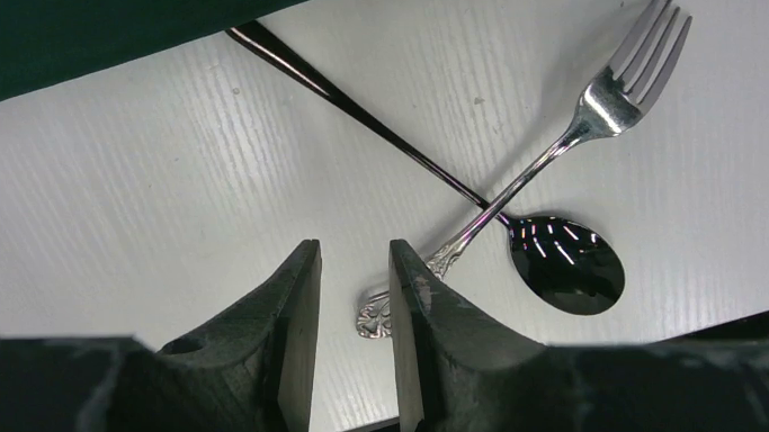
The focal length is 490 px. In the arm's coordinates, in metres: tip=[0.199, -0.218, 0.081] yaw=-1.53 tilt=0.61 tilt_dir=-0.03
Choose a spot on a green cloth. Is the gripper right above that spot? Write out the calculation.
Green cloth: pixel (25, 1)
Spot straight below the gripper: (348, 187)
Offset right in the picture ≈ -0.120 m
Offset up in the picture ≈ 0.078 m
Picture right, in the arm's axes = (cos(yaw), sin(yaw)) = (cos(-1.53), sin(-1.53)) = (0.041, -0.999)
Picture up, in the arm's axes = (-sin(yaw), cos(yaw)) = (0.999, 0.041)
Move = offset right * picture right + offset up * picture up = -0.120 * (0.041, -0.999) + 0.078 * (0.999, 0.041) = (0.073, 0.123) m
Goal = tip + move = (0.199, -0.218) + (0.073, 0.123) = (0.272, -0.095) m
Length of the move = sqrt(0.073^2 + 0.123^2) = 0.143 m
Lined up (within 0.02 m)? 0.143 >= 0.02, so no
